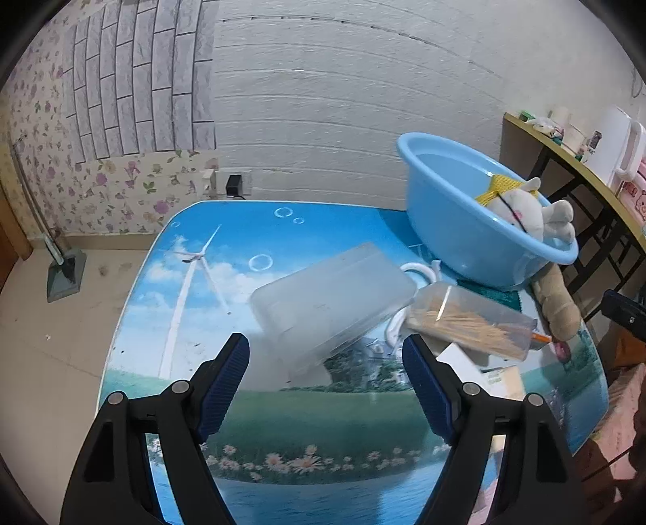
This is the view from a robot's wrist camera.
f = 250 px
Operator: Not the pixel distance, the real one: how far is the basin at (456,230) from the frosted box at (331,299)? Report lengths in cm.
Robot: approx. 12.9 centimetres
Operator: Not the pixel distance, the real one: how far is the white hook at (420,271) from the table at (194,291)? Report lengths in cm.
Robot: approx. 20.4 centimetres
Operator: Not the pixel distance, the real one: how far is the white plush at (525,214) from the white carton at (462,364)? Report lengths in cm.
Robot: approx. 18.3 centimetres
